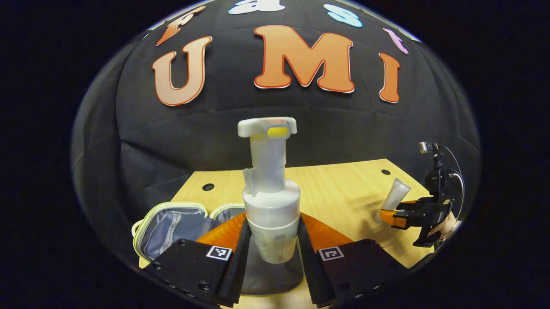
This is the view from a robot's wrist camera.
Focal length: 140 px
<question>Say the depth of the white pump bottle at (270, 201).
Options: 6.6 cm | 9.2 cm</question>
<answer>9.2 cm</answer>
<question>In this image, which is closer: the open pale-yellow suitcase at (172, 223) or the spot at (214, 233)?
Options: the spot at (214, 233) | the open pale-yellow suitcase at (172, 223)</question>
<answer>the spot at (214, 233)</answer>
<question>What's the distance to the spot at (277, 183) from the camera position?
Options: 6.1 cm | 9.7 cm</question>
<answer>9.7 cm</answer>
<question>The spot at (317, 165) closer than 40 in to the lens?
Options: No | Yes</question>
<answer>Yes</answer>
